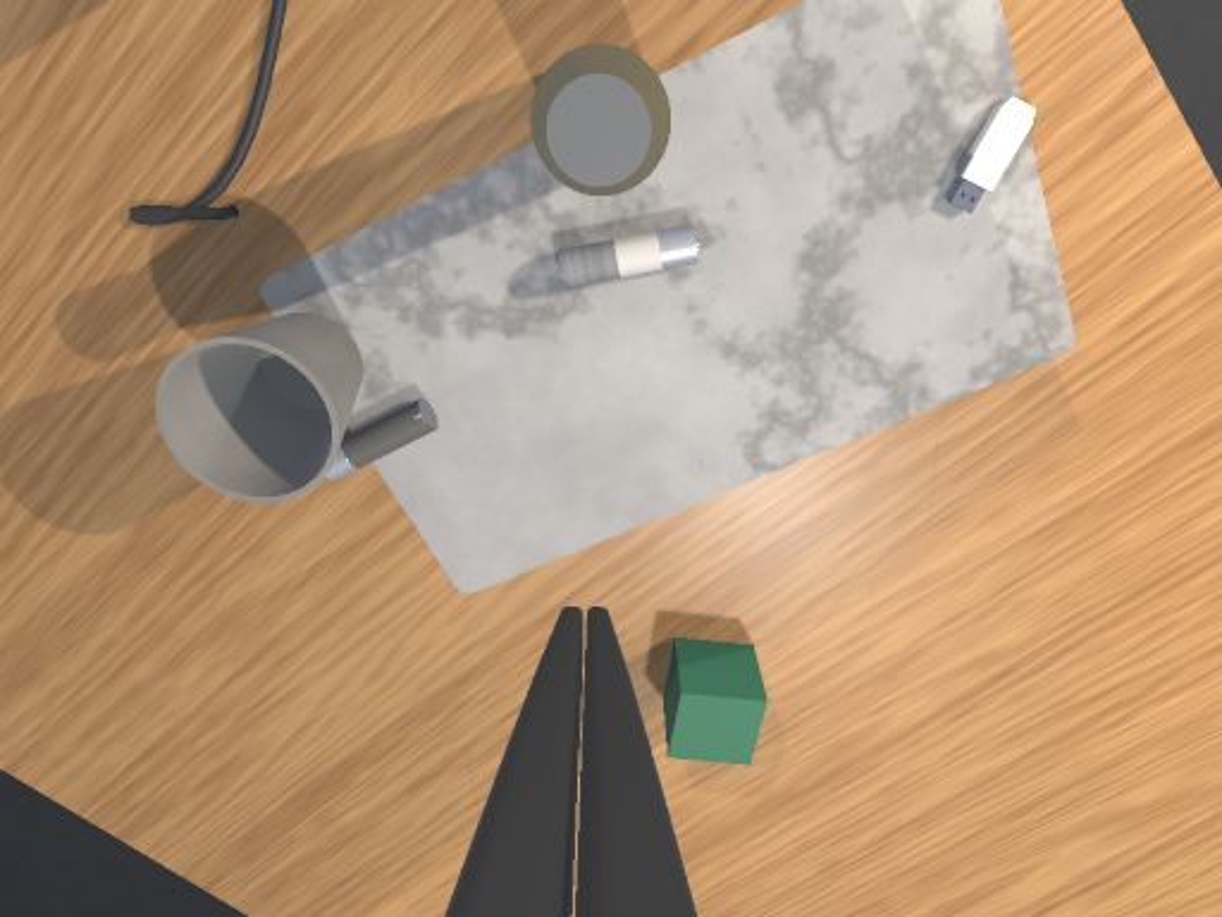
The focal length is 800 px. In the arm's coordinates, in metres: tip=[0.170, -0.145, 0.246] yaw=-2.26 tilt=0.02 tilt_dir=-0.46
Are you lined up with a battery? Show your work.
Battery: at (628, 256)
Spot straight below the gripper: (602, 283)
Gap right in the image ≈ 0.012 m
Gap up in the image ≈ 0.017 m
Image right, in the arm's axes = (cos(yaw), sin(yaw)) = (cos(-2.26), sin(-2.26)) = (-0.636, -0.772)
Image up, in the arm's axes = (-sin(yaw), cos(yaw)) = (0.772, -0.636)
Move = gap right × image right + gap up × image up = 0.012 × (-0.636, -0.772) + 0.017 × (0.772, -0.636) = (0.005, -0.020) m
Target = tip + move = (0.170, -0.145) + (0.005, -0.020) = (0.175, -0.165) m
Distance to move = √(0.005² + (-0.020)²) = 0.021 m
Lined up (within 0.02 m)? 0.021 ≥ 0.02, so no
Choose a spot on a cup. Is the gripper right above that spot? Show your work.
Cup: at (261, 407)
Spot straight below the gripper: (602, 283)
Gap right in the image ≈ -0.171 m
Gap up in the image ≈ -0.061 m
Image right, in the arm's axes = (cos(yaw), sin(yaw)) = (cos(-2.26), sin(-2.26)) = (-0.636, -0.772)
Image up, in the arm's axes = (-sin(yaw), cos(yaw)) = (0.772, -0.636)
Move = gap right × image right + gap up × image up = -0.171 × (-0.636, -0.772) + (-0.061) × (0.772, -0.636) = (0.062, 0.171) m
Target = tip + move = (0.170, -0.145) + (0.062, 0.171) = (0.232, 0.026) m
Distance to move = √(0.062² + 0.171²) = 0.182 m
Lined up (within 0.02 m)? 0.182 ≥ 0.02, so no
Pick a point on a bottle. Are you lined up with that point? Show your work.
Bottle: at (600, 120)
Spot straight below the gripper: (602, 283)
Gap right in the image ≈ 0.001 m
Gap up in the image ≈ 0.081 m
Image right, in the arm's axes = (cos(yaw), sin(yaw)) = (cos(-2.26), sin(-2.26)) = (-0.636, -0.772)
Image up, in the arm's axes = (-sin(yaw), cos(yaw)) = (0.772, -0.636)
Move = gap right × image right + gap up × image up = 0.001 × (-0.636, -0.772) + 0.081 × (0.772, -0.636) = (0.062, -0.052) m
Target = tip + move = (0.170, -0.145) + (0.062, -0.052) = (0.232, -0.197) m
Distance to move = √(0.062² + (-0.052)²) = 0.081 m
Lined up (within 0.02 m)? 0.081 ≥ 0.02, so no
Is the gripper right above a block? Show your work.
Block: at (712, 700)
Spot straight below the gripper: (602, 283)
Gap right in the image ≈ 0.064 m
Gap up in the image ≈ -0.224 m
Image right, in the arm's axes = (cos(yaw), sin(yaw)) = (cos(-2.26), sin(-2.26)) = (-0.636, -0.772)
Image up, in the arm's axes = (-sin(yaw), cos(yaw)) = (0.772, -0.636)
Move = gap right × image right + gap up × image up = 0.064 × (-0.636, -0.772) + (-0.224) × (0.772, -0.636) = (-0.214, 0.093) m
Target = tip + move = (0.170, -0.145) + (-0.214, 0.093) = (-0.044, -0.052) m
Distance to move = √((-0.214)² + 0.093²) = 0.233 m
Lined up (within 0.02 m)? 0.233 ≥ 0.02, so no
